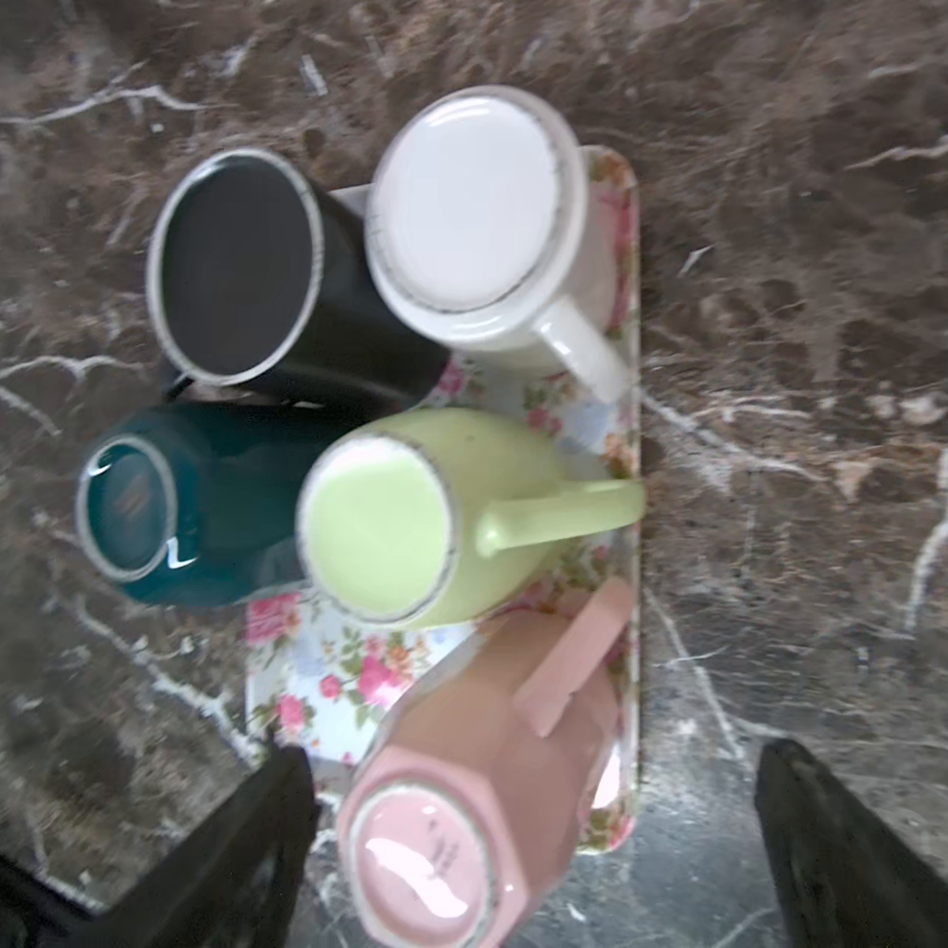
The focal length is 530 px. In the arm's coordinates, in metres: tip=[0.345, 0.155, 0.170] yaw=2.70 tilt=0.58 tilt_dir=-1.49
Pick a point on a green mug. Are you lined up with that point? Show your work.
Green mug: pixel (442, 505)
Where the gripper would land: (628, 627)
Offset right in the picture ≈ -0.046 m
Offset up in the picture ≈ 0.043 m
Picture right, in the arm's axes = (cos(yaw), sin(yaw)) = (cos(2.70), sin(2.70)) = (-0.904, 0.427)
Picture up, in the arm's axes = (-sin(yaw), cos(yaw)) = (-0.427, -0.904)
Move = offset right × picture right + offset up × picture up = -0.046 × (-0.904, 0.427) + 0.043 × (-0.427, -0.904) = (0.023, -0.059) m
Target = tip + move = (0.345, 0.155) + (0.023, -0.059) = (0.368, 0.096) m
Distance to move = √(0.023² + (-0.059)²) = 0.063 m
Lined up (within 0.02 m)? 0.063 ≥ 0.02, so no
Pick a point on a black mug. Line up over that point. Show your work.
Black mug: pixel (273, 317)
Where the gripper would land: (628, 627)
Offset right in the picture ≈ -0.115 m
Offset up in the picture ≈ 0.102 m
Picture right, in the arm's axes = (cos(yaw), sin(yaw)) = (cos(2.70), sin(2.70)) = (-0.904, 0.427)
Picture up, in the arm's axes = (-sin(yaw), cos(yaw)) = (-0.427, -0.904)
Move = offset right × picture right + offset up × picture up = -0.115 × (-0.904, 0.427) + 0.102 × (-0.427, -0.904) = (0.060, -0.141) m
Target = tip + move = (0.345, 0.155) + (0.060, -0.141) = (0.405, 0.014) m
Distance to move = √(0.060² + (-0.141)²) = 0.153 m
Lined up before the move (within 0.02 m)? 0.153 ≥ 0.02, so no
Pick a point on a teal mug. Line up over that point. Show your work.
Teal mug: pixel (189, 482)
Where the gripper would land: (628, 627)
Offset right in the picture ≈ -0.134 m
Offset up in the picture ≈ 0.048 m
Picture right, in the arm's axes = (cos(yaw), sin(yaw)) = (cos(2.70), sin(2.70)) = (-0.904, 0.427)
Picture up, in the arm's axes = (-sin(yaw), cos(yaw)) = (-0.427, -0.904)
Move = offset right × picture right + offset up × picture up = -0.134 × (-0.904, 0.427) + 0.048 × (-0.427, -0.904) = (0.101, -0.101) m
Target = tip + move = (0.345, 0.155) + (0.101, -0.101) = (0.446, 0.054) m
Distance to move = √(0.101² + (-0.101)²) = 0.143 m
Lined up before the move (within 0.02 m)? 0.143 ≥ 0.02, so no
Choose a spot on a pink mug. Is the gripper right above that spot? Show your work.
Pink mug: pixel (468, 801)
Where the gripper would land: (628, 627)
Offset right in the picture ≈ -0.035 m
Offset up in the picture ≈ -0.034 m
Picture right, in the arm's axes = (cos(yaw), sin(yaw)) = (cos(2.70), sin(2.70)) = (-0.904, 0.427)
Picture up, in the arm's axes = (-sin(yaw), cos(yaw)) = (-0.427, -0.904)
Move = offset right × picture right + offset up × picture up = -0.035 × (-0.904, 0.427) + (-0.034) × (-0.427, -0.904) = (0.046, 0.016) m
Target = tip + move = (0.345, 0.155) + (0.046, 0.016) = (0.391, 0.171) m
Distance to move = √(0.046² + 0.016²) = 0.049 m
Lined up (within 0.02 m)? 0.049 ≥ 0.02, so no
